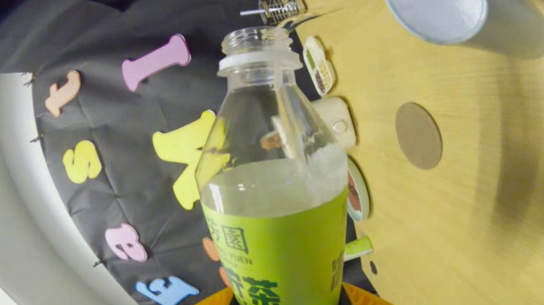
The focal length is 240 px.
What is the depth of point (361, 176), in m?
0.65
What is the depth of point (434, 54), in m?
0.20
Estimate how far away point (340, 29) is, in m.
0.40
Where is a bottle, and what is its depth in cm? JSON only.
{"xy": [273, 160], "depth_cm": 7.6}
